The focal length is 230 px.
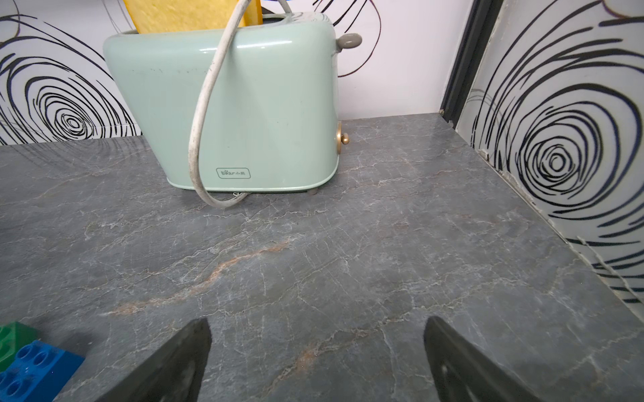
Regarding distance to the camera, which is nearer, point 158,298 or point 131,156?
point 158,298

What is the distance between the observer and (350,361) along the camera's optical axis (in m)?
0.165

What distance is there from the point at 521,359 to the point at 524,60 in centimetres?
35.8

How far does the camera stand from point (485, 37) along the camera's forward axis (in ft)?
1.197

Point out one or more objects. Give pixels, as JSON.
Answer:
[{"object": "blue brick", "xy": [31, 372]}]

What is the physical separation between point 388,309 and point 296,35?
0.224m

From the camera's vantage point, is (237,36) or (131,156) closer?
(237,36)

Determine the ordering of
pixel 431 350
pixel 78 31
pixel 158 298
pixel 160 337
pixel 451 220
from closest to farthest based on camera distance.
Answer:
pixel 431 350, pixel 160 337, pixel 158 298, pixel 451 220, pixel 78 31

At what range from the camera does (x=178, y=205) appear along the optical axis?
0.963 feet

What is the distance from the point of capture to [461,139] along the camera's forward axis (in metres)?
0.372

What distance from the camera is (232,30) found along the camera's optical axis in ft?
0.591

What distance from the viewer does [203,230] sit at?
0.261 m

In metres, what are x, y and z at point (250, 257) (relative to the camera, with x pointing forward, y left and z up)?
(0.232, 0.068, -0.055)

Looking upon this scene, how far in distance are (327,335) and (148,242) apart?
0.716ft

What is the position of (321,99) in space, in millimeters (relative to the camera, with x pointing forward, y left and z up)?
(214, -5, 90)

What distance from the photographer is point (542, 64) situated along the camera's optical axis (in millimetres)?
292

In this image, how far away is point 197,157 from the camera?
0.563 feet

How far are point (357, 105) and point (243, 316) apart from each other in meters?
0.404
